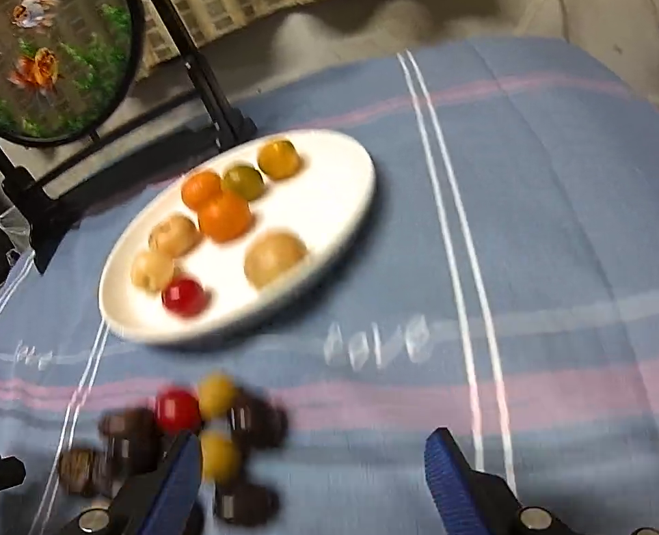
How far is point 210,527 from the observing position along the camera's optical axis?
18.3 centimetres

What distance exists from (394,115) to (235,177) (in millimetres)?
170

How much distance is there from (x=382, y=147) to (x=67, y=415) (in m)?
0.361

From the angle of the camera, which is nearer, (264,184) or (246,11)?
(264,184)

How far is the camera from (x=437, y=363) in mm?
208

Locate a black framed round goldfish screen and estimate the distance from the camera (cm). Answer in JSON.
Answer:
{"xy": [46, 40], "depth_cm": 37.5}

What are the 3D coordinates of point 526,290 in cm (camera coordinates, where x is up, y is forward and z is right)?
(-1.0, 21.5, 10.9)

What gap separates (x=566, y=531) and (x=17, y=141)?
664mm

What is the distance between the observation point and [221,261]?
0.343 m

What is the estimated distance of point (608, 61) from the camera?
0.860 metres

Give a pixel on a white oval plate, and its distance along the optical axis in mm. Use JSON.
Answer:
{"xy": [356, 203], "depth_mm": 285}

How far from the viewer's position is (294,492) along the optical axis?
0.605ft

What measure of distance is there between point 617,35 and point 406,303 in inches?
44.47

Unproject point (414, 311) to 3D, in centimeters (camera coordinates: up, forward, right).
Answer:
(-2.5, 23.8, 4.9)

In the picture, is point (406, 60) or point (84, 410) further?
point (406, 60)

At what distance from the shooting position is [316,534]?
0.164 meters

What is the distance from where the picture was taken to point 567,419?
0.157 meters

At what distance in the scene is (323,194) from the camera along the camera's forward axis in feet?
1.146

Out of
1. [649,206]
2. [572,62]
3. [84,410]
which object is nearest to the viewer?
[649,206]
